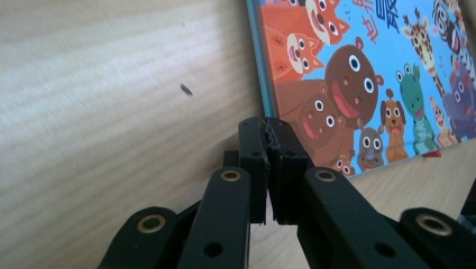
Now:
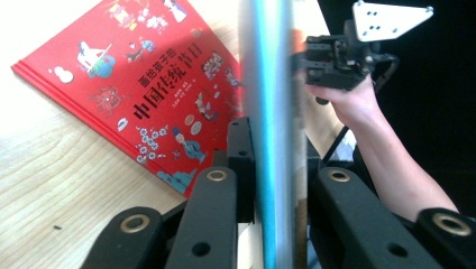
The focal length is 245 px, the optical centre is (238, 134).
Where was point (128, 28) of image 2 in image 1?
out of view
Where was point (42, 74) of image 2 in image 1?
out of view
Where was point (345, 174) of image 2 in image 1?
on the gripper
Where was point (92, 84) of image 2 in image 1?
out of view
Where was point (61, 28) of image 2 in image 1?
out of view
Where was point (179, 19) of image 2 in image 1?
out of view
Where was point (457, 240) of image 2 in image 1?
on the gripper
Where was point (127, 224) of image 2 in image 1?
on the gripper
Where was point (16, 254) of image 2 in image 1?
[120, 111]
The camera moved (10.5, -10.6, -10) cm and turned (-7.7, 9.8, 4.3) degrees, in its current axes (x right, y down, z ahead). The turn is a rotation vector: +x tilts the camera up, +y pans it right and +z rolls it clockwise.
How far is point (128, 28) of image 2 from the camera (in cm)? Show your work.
Match in image 1: out of view, so can't triangulate
Depth: about 23.2 cm
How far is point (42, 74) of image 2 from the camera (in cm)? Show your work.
Match in image 1: out of view, so can't triangulate
Depth: about 18.9 cm
